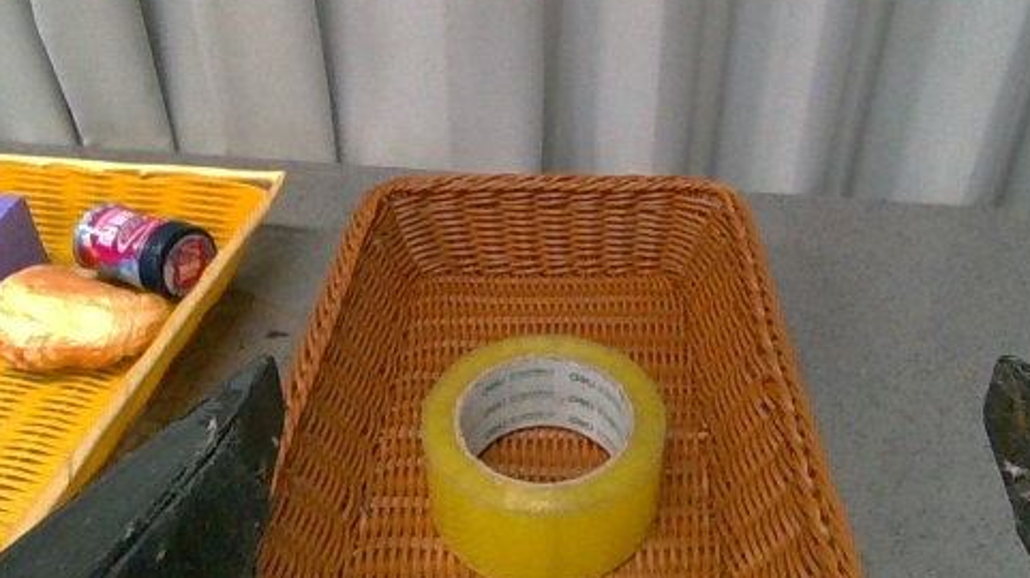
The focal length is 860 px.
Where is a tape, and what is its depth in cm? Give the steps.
Location: (525, 534)
Edge pixels: (427, 462), (660, 462)
Size in the image = 660 − 427 = 233 px
Actual size ≈ 10.0 cm
Depth = focal length × actual size / size in the image = 860 × 10.0 / 233 = 36.9 cm
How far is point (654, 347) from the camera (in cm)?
49.8
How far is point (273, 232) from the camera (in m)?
0.63
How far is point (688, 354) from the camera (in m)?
0.49
